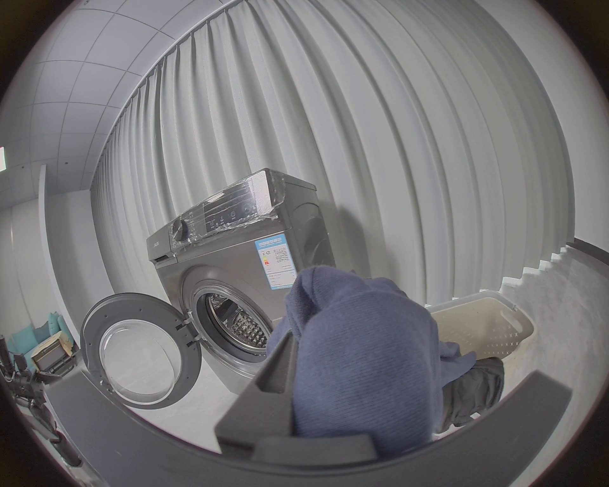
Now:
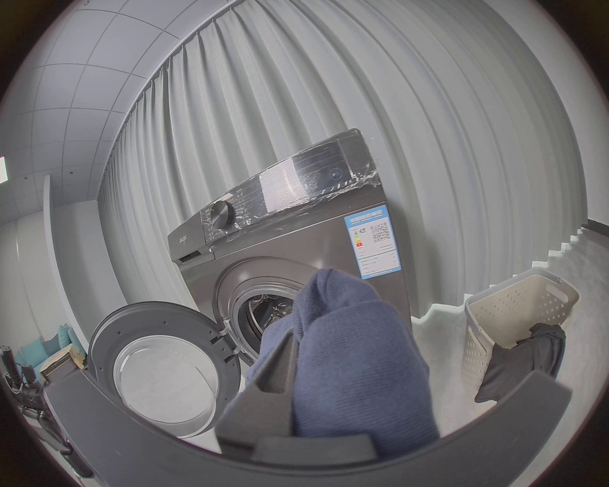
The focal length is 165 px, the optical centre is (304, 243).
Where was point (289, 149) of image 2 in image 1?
[259, 160]
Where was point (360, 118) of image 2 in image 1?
[327, 131]
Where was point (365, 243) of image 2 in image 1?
[270, 263]
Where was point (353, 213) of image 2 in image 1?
[261, 238]
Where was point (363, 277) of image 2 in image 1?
[274, 288]
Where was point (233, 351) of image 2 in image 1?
[195, 338]
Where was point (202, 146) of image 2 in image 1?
[186, 150]
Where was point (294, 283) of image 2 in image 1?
[230, 287]
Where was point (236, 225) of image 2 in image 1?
[188, 240]
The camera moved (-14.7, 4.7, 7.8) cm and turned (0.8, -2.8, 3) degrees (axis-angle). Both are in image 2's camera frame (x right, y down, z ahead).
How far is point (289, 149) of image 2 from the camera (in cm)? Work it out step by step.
In image 1: (259, 160)
Lens distortion: too large to triangulate
Estimated depth ≈ 75.2 cm
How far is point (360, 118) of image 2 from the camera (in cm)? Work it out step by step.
In image 1: (327, 131)
Lens distortion: too large to triangulate
Estimated depth ≈ 64.1 cm
